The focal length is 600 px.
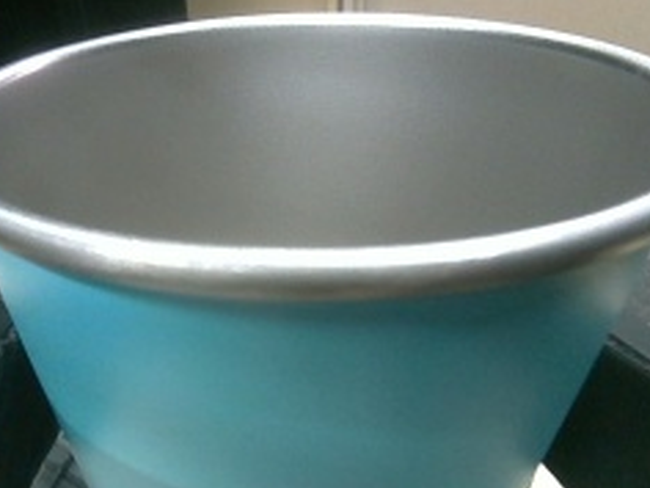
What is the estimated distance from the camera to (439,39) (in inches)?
3.85

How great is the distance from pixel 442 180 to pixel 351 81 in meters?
0.023

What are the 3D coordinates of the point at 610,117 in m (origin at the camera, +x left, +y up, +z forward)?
(-0.034, 0.015, 0.080)

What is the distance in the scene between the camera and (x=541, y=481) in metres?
0.237

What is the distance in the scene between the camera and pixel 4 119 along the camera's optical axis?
7.4cm

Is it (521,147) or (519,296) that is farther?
(521,147)

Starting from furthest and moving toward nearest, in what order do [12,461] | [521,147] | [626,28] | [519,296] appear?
[626,28] → [521,147] → [12,461] → [519,296]

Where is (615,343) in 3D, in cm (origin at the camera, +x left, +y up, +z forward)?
(-3.6, -1.3, 8.1)

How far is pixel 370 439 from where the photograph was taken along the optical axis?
51mm

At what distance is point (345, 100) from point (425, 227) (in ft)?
0.084

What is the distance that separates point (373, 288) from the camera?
0.041 metres

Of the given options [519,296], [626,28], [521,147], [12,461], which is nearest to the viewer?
[519,296]

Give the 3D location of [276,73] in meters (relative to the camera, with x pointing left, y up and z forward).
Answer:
(0.009, 0.030, 0.105)

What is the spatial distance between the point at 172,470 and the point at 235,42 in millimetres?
73

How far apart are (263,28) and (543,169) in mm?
50

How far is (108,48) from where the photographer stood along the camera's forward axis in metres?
0.091

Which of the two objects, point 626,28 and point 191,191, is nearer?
point 191,191

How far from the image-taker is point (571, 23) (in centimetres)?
118.1

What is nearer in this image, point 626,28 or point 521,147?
point 521,147

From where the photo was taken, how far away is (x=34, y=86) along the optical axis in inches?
3.15

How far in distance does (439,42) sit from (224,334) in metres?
0.071

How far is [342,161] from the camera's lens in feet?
0.355

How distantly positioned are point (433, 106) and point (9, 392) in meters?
0.076
